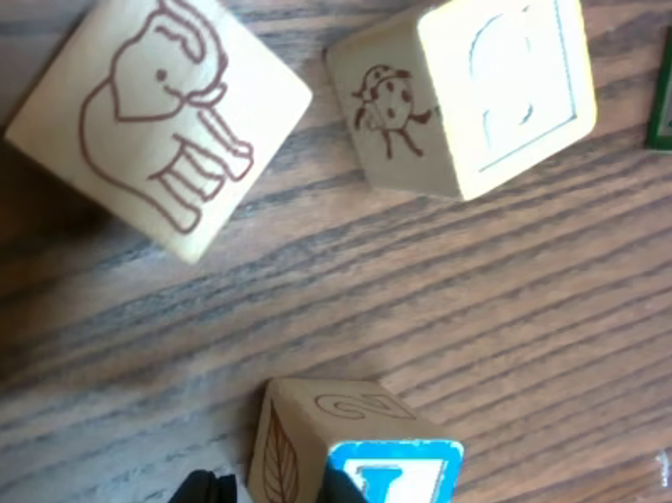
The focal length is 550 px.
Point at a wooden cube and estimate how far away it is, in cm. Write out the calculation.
Pixel: (165, 107)
Opposite edges: (68, 40), (259, 174)
Apparent size = √((259 − 68)² + (174 − 40)²) = 233 px
True size ≈ 2.9 cm
Depth = focal length × true size ÷ apparent size = 550 × 2.9 ÷ 233 = 6.8 cm
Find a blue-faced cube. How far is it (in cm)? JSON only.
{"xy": [339, 424], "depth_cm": 10.5}
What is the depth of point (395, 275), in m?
0.13
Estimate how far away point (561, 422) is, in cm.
16.0
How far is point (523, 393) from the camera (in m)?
0.15
